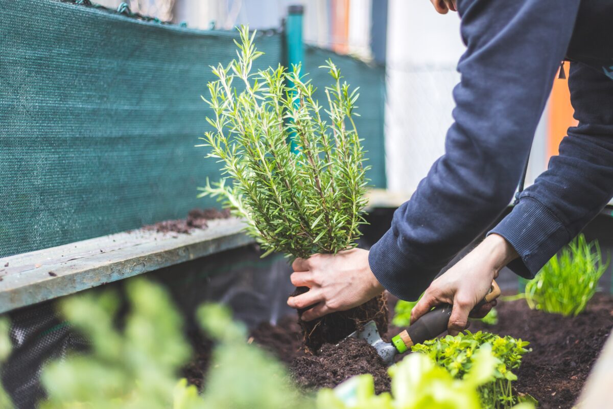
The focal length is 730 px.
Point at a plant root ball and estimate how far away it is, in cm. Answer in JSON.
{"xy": [342, 321], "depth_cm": 95.7}
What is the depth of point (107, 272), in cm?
89.1
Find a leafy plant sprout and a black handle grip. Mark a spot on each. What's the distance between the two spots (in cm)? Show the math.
Leafy plant sprout: at (280, 172), depth ≈ 89.6 cm
Black handle grip: at (442, 319), depth ≈ 87.2 cm
Gap in the image plane ≈ 26.3 cm
Depth gap = 89.6 - 87.2 = 2.4 cm
Distance = sqrt(gap in the image plane^2 + depth gap^2) = sqrt(26.3^2 + 2.4^2) = 26.4 cm
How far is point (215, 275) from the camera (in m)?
1.182
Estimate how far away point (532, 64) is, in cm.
66.7
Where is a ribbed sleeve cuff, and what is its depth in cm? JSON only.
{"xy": [531, 235], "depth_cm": 84.8}
